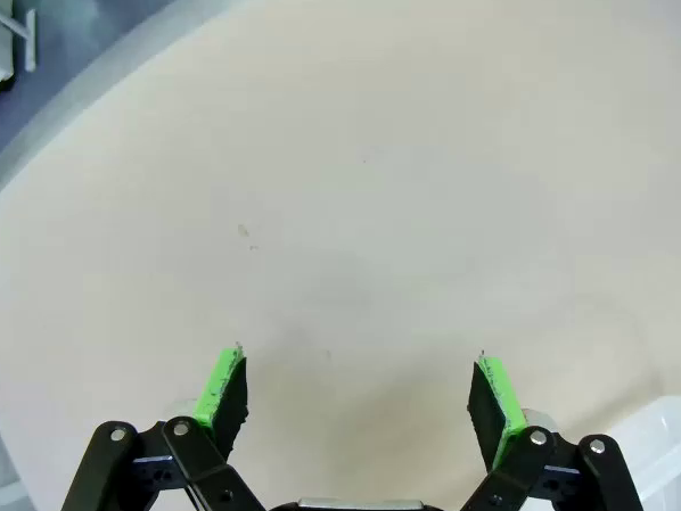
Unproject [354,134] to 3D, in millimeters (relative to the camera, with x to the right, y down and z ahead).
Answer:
(9, -76, 252)

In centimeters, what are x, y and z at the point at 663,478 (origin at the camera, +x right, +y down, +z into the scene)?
(23.0, 15.7, 19.5)

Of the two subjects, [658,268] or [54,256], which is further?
[54,256]

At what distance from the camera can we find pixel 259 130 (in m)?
0.26

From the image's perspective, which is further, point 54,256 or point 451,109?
point 54,256

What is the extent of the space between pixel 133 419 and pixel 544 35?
402mm

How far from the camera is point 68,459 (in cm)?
25.6

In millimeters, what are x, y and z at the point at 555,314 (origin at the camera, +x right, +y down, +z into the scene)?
(129, 35, 223)

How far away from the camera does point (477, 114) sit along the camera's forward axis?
0.24m

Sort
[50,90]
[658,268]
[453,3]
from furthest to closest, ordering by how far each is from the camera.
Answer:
[50,90] > [453,3] > [658,268]

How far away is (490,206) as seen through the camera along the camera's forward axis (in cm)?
23.6

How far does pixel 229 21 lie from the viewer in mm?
278

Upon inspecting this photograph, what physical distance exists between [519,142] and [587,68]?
88 millimetres

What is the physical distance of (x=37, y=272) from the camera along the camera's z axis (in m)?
0.28

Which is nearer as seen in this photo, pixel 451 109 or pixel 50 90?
pixel 451 109

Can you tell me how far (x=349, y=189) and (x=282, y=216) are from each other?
4.4 cm

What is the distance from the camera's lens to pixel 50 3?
4.505 feet

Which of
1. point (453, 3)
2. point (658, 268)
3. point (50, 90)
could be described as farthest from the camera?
point (50, 90)

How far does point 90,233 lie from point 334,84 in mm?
209

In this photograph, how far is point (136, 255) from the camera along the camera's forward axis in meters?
0.27

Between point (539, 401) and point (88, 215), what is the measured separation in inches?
13.37

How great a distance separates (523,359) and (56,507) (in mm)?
398

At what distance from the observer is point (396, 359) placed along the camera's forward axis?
0.23 metres
